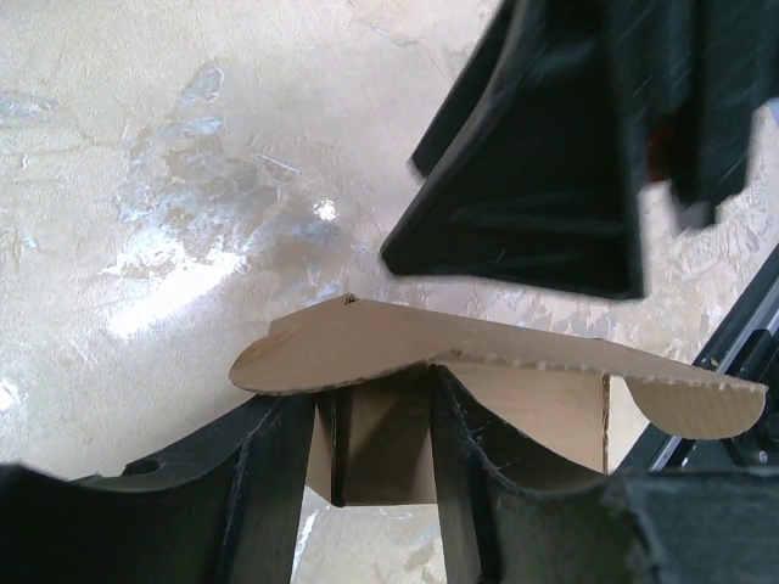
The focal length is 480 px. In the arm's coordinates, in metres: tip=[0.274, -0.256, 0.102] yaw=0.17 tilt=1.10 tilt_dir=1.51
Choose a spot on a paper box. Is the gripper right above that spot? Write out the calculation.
Paper box: pixel (377, 432)
Spot straight below the gripper: (371, 374)
Error right in the picture ~ 0.000 m
Error up in the picture ~ -0.017 m
Picture right, in the arm's axes = (cos(yaw), sin(yaw)) = (cos(0.17), sin(0.17)) = (0.986, 0.169)
Picture up, in the arm's axes = (-sin(yaw), cos(yaw)) = (-0.169, 0.986)
Move = error right * picture right + error up * picture up = 0.000 * (0.986, 0.169) + (-0.017) * (-0.169, 0.986) = (0.003, -0.017) m
Target = tip + move = (0.274, -0.256) + (0.003, -0.017) = (0.277, -0.273) m
Distance to move = sqrt(0.003**2 + (-0.017)**2) = 0.017 m
Lined up (within 0.02 m)? 0.017 < 0.02, so yes
